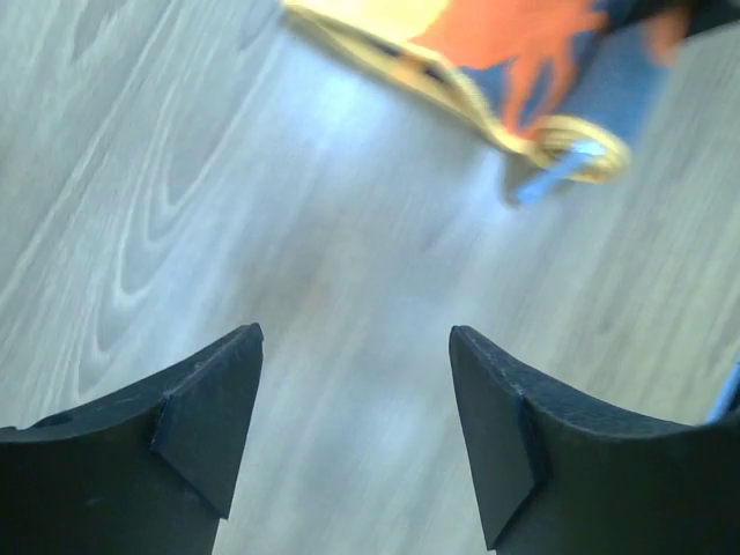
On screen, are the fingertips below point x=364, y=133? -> Yes.
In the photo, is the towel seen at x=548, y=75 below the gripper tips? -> No.
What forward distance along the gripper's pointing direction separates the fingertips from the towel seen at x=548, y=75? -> 187 mm along the approach axis.
